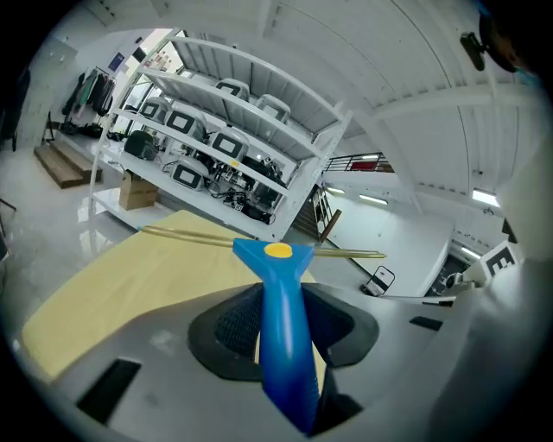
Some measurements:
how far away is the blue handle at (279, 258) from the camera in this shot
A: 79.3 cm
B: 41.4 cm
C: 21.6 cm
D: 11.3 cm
D
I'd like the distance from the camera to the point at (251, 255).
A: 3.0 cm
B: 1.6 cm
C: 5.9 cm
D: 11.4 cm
D
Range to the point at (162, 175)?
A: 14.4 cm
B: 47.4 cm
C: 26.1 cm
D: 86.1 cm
D
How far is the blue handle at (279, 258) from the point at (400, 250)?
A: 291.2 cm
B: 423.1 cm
B
